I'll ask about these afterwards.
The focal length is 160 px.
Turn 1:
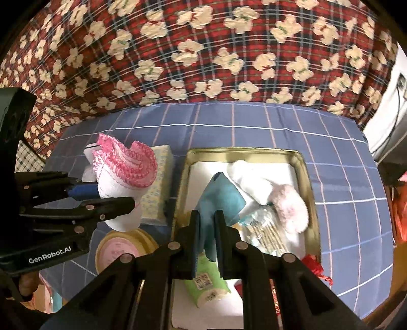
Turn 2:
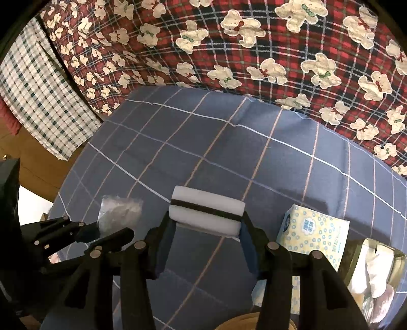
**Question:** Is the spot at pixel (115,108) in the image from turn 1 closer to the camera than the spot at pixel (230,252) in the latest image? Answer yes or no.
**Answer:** No

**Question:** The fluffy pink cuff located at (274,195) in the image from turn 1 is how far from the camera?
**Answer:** Approximately 19 centimeters

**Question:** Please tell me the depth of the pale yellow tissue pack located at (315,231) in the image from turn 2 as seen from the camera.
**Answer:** Approximately 14 centimeters

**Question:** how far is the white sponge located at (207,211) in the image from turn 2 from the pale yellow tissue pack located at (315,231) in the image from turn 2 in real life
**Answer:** Approximately 14 centimeters

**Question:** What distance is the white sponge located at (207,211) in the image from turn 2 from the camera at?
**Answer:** Approximately 11 centimeters

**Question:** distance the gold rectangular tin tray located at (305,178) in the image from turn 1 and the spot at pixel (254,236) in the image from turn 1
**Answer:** Approximately 12 centimeters

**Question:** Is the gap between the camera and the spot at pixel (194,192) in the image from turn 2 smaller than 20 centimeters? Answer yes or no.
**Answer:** Yes

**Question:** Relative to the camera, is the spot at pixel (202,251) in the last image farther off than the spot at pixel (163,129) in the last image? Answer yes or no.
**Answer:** No

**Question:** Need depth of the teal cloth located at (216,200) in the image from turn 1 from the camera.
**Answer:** Approximately 12 centimeters

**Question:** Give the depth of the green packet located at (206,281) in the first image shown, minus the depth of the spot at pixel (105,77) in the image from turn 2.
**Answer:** -31 centimeters

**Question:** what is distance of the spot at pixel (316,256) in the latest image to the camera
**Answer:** Approximately 6 centimeters

